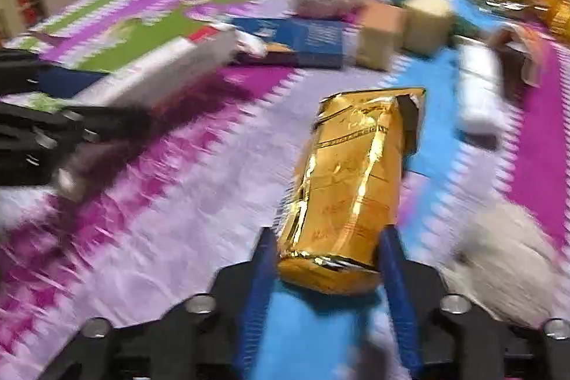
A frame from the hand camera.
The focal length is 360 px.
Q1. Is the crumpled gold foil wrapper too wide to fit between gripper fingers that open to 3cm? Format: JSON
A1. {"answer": true}

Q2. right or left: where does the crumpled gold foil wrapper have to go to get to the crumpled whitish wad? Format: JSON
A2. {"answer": "right"}

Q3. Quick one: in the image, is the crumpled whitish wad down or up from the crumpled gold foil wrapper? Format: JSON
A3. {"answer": "down"}

